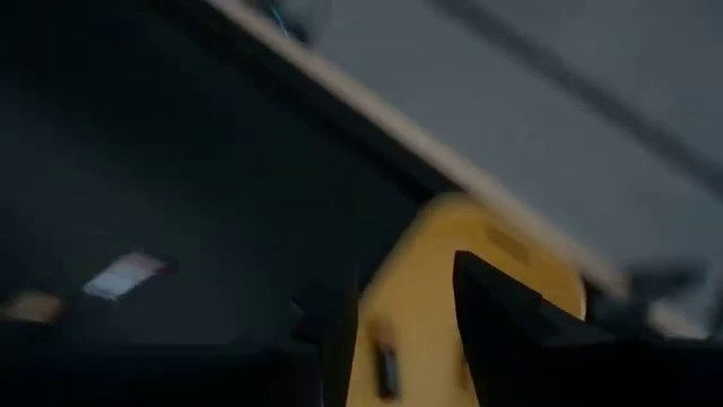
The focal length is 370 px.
**I wonder if the yellow tray @ (425, 304) is further away from the camera than the surface at (658, 199).**
no

**Estimate the real-world distance between the yellow tray @ (425, 304) and the surface at (658, 199).**
105.3 centimeters

**How much distance separates the camera from the surface at (469, 323)?**
9.1 centimeters

**camera to the surface at (112, 115) distance pls**
27.5 centimeters

**What's the range from the camera to the surface at (373, 200)?**
27.7 centimeters

**Taking depth into account, what's the distance between the surface at (112, 115) and the surface at (17, 187)?**
7.8 centimeters

**What's the depth to the surface at (363, 106)?**
28.4 centimeters

**So how far away from us is the surface at (64, 100) in this picture?**
27.4 centimeters

